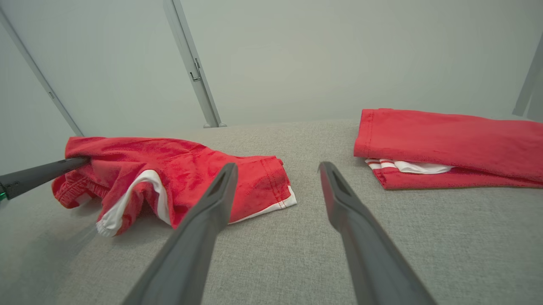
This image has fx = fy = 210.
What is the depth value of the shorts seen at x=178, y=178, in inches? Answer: 9.2 inches.
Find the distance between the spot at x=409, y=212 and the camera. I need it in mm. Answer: 191 millimetres.
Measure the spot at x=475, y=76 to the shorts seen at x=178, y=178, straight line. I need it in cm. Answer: 67.9 centimetres.
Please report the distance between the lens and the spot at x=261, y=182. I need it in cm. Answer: 21.4 centimetres.
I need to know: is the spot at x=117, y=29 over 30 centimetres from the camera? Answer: Yes.
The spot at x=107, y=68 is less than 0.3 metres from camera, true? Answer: No.
